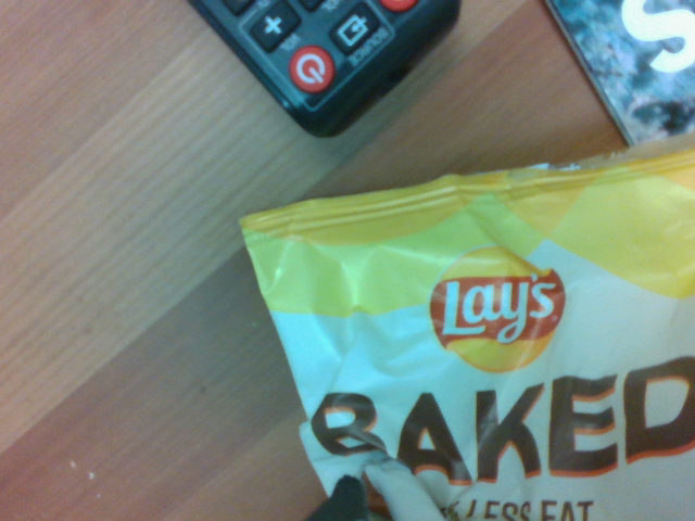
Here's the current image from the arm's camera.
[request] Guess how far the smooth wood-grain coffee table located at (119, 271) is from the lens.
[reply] 15.1 cm or so.
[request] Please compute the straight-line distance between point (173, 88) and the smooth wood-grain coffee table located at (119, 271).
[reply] Around 4.3 cm.
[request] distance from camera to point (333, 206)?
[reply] It's 12.6 cm away.
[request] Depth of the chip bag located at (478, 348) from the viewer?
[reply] 12.2 cm from the camera.
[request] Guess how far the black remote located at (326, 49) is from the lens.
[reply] Around 11.6 cm.
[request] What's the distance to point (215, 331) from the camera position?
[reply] 15.8 cm from the camera.
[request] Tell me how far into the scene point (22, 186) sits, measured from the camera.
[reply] Somewhere near 14.6 cm.
